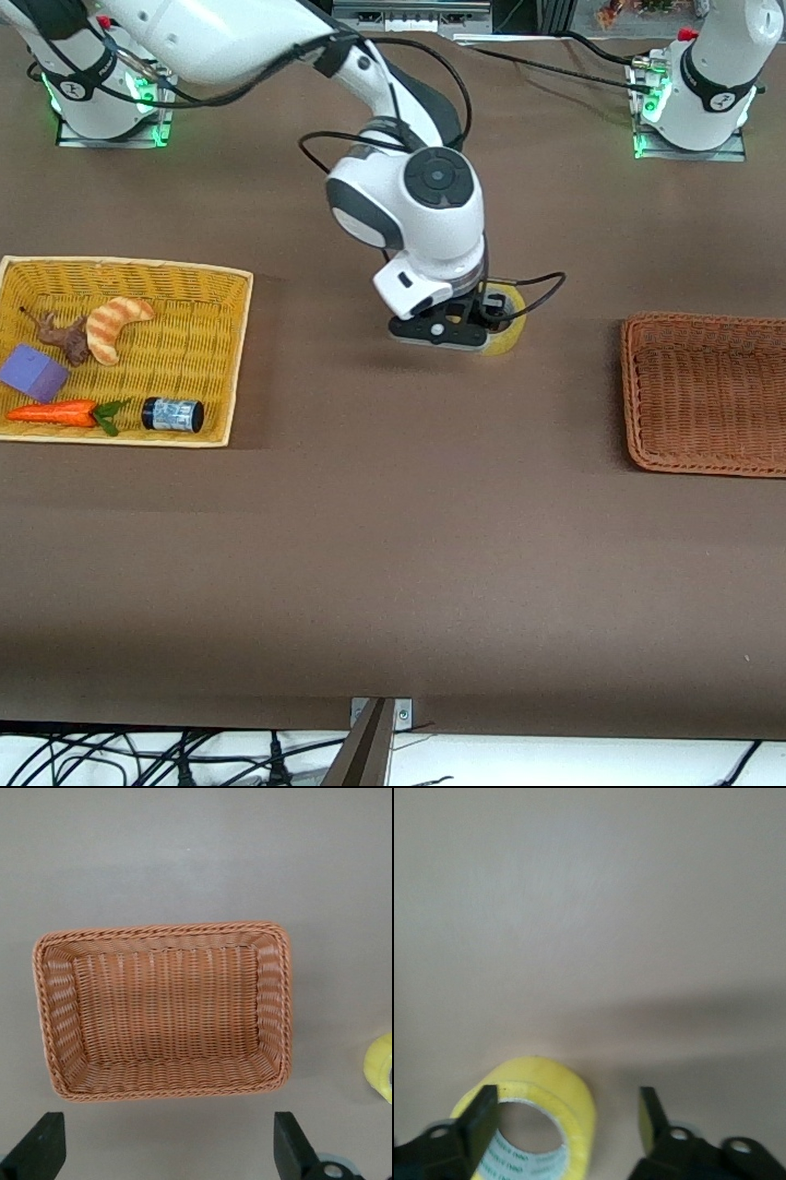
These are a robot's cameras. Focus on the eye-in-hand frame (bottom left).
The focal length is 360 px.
lateral move to align with the orange-brown basket at pixel (163, 930) (inches; positive means left): 1.1
gripper approach offset of the orange-brown basket at pixel (163, 930) (inches): 12.4
up/down move to align with the orange-brown basket at pixel (163, 930) (tool frame) (inches; count down as positive): -4.2
